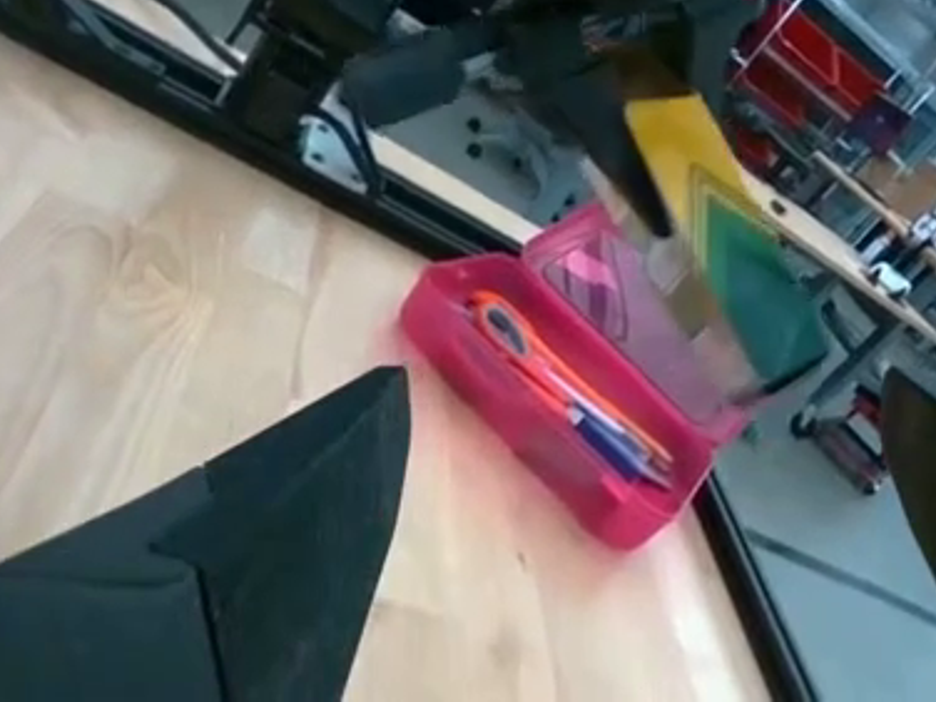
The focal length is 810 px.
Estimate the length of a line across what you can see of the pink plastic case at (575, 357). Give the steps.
Physical size ≈ 21.4 cm
Endpoints: (489, 254), (691, 494)
Apparent size = √((691 - 489)² + (494 - 254)²) = 314 px
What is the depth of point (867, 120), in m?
4.400
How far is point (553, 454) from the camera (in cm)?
46.9
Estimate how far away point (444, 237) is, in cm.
60.7
